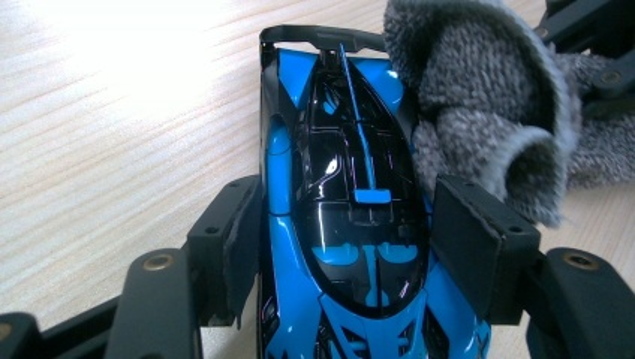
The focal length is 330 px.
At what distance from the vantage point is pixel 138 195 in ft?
0.405

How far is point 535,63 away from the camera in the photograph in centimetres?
10.0

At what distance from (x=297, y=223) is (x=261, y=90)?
55 mm

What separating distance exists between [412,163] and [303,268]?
0.159ft

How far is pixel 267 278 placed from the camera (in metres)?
0.081

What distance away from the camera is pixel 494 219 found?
0.225 feet

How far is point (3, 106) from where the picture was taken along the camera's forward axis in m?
0.135

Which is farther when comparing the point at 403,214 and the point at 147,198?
the point at 147,198

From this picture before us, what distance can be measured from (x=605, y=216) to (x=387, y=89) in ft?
0.416

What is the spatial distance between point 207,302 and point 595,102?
0.484 feet

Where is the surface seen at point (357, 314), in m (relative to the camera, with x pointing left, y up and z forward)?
(-0.009, -0.032, 0.078)

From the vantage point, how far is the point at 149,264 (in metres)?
0.063

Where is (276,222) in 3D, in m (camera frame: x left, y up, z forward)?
(0.011, -0.011, 0.086)

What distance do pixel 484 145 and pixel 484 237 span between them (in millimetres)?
44

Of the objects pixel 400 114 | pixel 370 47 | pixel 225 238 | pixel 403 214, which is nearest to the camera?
pixel 225 238

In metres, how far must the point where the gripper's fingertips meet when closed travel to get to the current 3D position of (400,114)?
0.037

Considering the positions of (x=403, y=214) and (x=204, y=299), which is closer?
(x=204, y=299)

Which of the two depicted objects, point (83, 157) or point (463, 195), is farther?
point (83, 157)

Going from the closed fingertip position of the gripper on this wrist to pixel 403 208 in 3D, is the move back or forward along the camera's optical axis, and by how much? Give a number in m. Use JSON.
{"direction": "back", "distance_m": 0.021}

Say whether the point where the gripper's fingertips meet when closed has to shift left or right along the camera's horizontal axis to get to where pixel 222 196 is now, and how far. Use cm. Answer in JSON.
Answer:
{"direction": "left", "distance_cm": 3.4}

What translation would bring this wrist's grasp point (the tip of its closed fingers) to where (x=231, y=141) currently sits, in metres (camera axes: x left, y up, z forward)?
(0.048, 0.024, 0.030)

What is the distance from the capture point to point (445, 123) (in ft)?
0.371

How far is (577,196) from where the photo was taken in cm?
15.8

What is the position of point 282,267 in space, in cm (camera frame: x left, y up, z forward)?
(0.9, -2.2, 8.1)

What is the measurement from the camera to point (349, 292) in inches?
3.16

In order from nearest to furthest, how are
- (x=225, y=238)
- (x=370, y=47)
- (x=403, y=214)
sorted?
(x=225, y=238) < (x=403, y=214) < (x=370, y=47)

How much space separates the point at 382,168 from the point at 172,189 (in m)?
0.082
